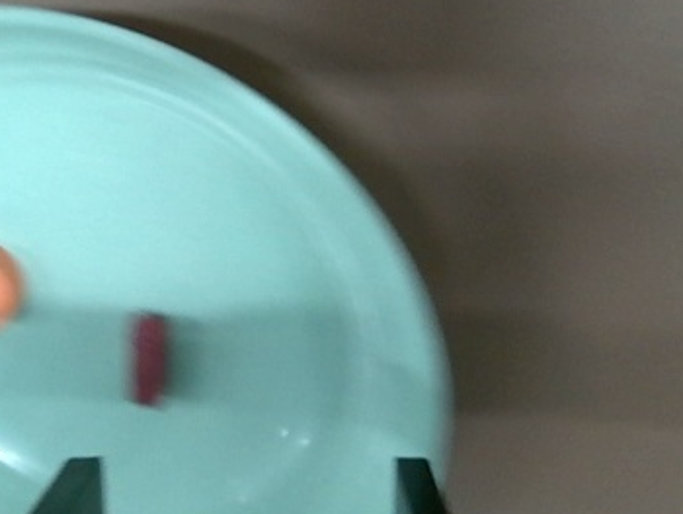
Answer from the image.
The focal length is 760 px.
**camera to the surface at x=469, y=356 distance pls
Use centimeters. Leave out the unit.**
20.9

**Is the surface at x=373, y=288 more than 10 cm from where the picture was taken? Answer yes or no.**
yes

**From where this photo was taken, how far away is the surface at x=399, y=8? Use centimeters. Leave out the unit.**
16.9

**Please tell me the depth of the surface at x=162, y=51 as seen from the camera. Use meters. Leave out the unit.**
0.152

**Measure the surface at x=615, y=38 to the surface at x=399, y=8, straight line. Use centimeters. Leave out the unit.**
4.9

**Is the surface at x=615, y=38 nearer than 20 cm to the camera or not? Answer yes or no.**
yes

